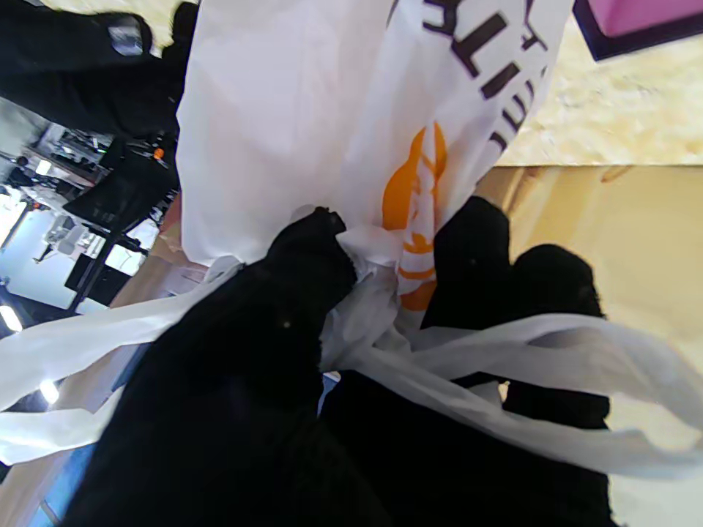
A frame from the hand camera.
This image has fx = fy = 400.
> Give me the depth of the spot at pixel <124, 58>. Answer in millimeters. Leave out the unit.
188
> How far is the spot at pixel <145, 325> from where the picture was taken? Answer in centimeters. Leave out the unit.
10.7
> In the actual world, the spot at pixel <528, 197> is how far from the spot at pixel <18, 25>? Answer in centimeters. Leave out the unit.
47.3
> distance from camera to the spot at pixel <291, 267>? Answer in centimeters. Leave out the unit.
8.5
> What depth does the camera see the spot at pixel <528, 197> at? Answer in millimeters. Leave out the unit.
480
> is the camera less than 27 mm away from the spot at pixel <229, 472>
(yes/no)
No.
